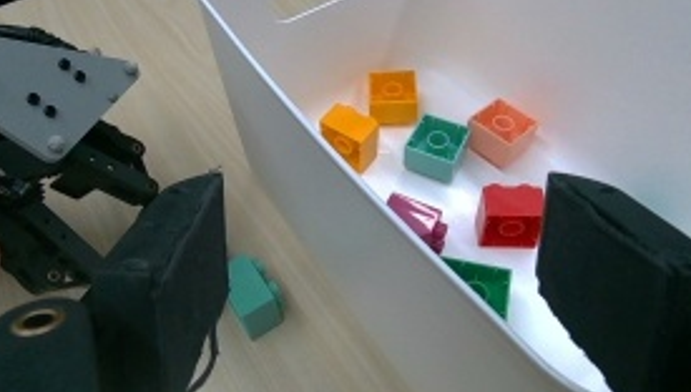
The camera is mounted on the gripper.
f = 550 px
distance from camera to point [262, 54] (cm): 31
camera-to-point [217, 355] distance (cm): 28
point [506, 239] camera range (cm): 31
